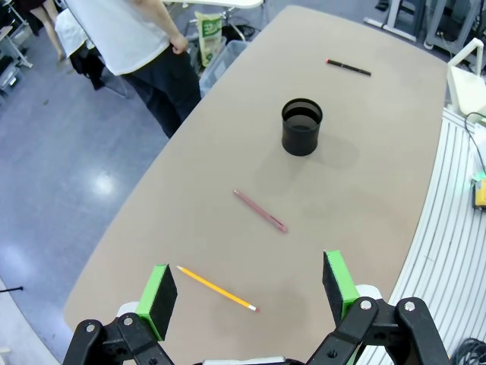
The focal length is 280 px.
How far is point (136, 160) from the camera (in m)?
1.813
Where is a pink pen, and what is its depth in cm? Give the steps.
Location: (261, 211)
Endpoints: (234, 191), (286, 231)
Size in the image = √((286 − 234)² + (231 − 191)²) = 66 px
Physical size ≈ 13.9 cm
Distance from the camera = focal length × physical size / size in the image = 280 × 13.9 / 66 = 59.0 cm
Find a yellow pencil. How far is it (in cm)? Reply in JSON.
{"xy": [216, 289], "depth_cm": 50.9}
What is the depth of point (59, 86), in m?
2.386
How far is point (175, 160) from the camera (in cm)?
64.0
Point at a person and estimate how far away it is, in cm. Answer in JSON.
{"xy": [144, 37], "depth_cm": 88.2}
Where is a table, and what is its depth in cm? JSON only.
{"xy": [365, 189], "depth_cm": 55.3}
